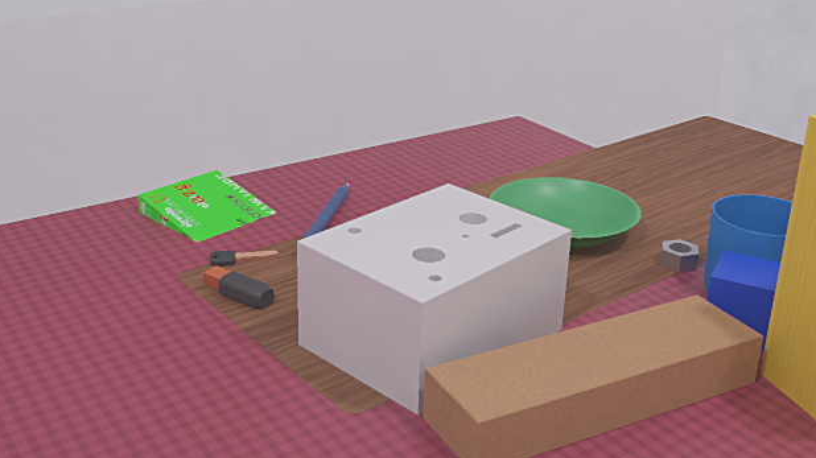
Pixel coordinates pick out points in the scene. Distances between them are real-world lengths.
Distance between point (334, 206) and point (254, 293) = 16 cm
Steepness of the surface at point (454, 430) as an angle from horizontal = 90 deg
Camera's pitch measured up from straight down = 65 deg
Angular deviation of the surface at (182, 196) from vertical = 78 deg
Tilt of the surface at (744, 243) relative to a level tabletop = 89 deg
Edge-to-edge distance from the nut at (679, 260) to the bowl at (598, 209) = 2 cm
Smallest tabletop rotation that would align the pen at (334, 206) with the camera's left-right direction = 78 deg
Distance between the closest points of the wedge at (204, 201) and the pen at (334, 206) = 4 cm
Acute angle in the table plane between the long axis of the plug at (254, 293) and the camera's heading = 56 deg
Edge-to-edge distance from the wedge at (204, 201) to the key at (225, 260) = 3 cm
